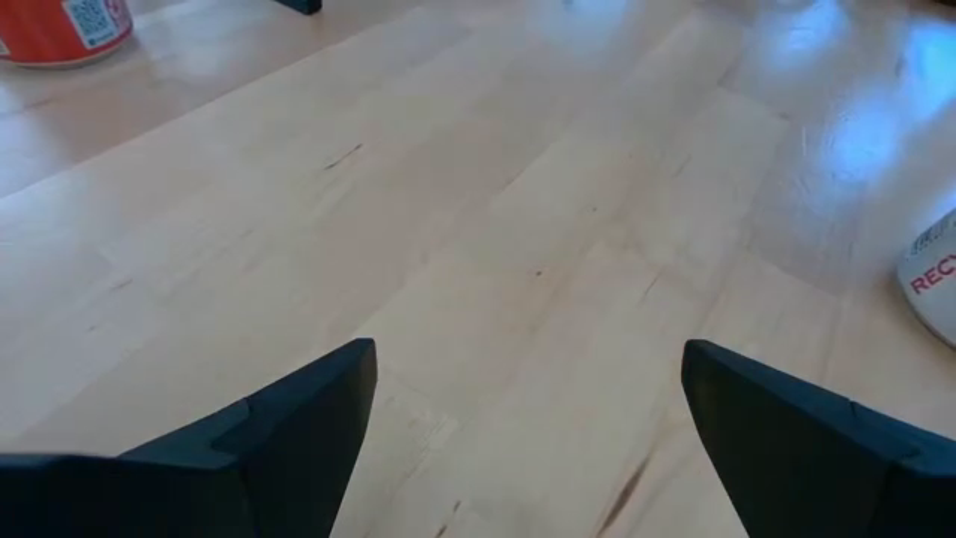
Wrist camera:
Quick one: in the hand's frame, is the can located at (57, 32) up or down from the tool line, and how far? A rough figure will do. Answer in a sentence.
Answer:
The gripper's vertical error to the can located at (57, 32), expressed in its own frame, is 3 inches up.
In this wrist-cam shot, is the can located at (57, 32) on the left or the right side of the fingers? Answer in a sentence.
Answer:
From the hand's current position, the can located at (57, 32) is to the left.
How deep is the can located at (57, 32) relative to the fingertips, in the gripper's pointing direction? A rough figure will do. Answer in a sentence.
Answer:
The along-axis distance from the fingertips to the can located at (57, 32) works out to 5 inches.
